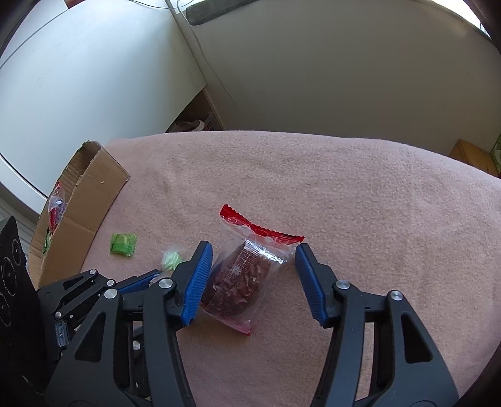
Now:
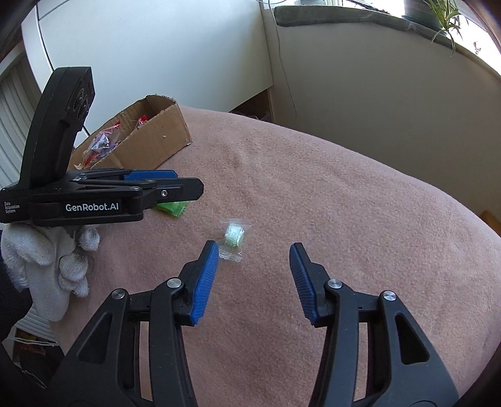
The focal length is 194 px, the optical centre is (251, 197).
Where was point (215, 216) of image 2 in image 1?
[159, 247]
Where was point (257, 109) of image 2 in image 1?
[199, 112]
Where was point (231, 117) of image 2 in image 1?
[158, 139]
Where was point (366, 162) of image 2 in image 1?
[295, 140]
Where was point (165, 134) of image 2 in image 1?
[101, 180]
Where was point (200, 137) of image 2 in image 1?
[135, 169]
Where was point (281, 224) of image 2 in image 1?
[214, 239]
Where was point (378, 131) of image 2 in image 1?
[322, 94]
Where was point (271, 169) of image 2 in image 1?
[197, 183]
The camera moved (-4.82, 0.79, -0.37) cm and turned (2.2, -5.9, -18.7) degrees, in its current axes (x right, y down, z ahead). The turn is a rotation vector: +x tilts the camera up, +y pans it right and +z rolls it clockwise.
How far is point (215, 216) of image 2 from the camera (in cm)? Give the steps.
Same point in image 1: (159, 247)
Lens distortion: too large to triangulate
Depth by eye ≈ 17.1 cm
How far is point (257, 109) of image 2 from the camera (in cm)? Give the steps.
Same point in image 1: (199, 112)
Lens distortion: too large to triangulate
Depth by eye ≈ 75.7 cm
